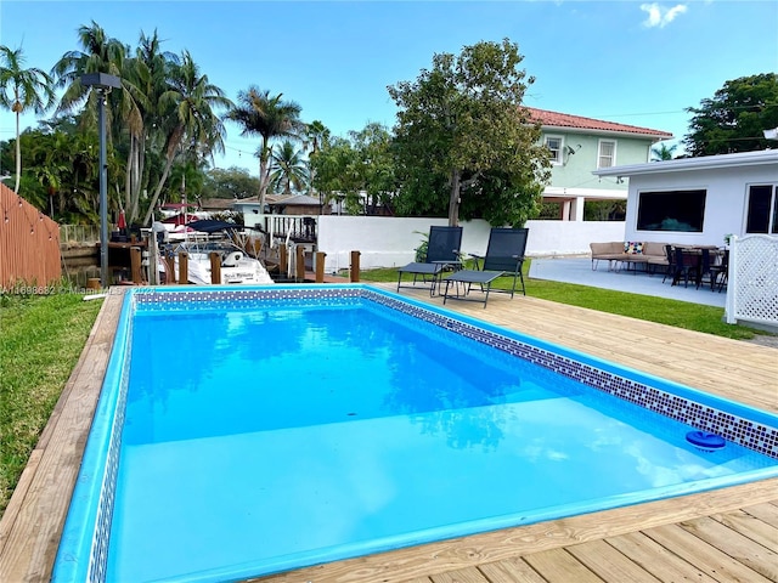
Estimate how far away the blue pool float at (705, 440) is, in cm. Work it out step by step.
Endpoints: (685, 435), (725, 445)
Physical span ≈ 29.2 cm
Span in pixels = √((725 - 685)² + (445 - 435)²) = 41 px
Focal length ≈ 570 px
Depth = focal length × physical span / span in pixels = 570 × 29.2 / 41 = 406.0 cm
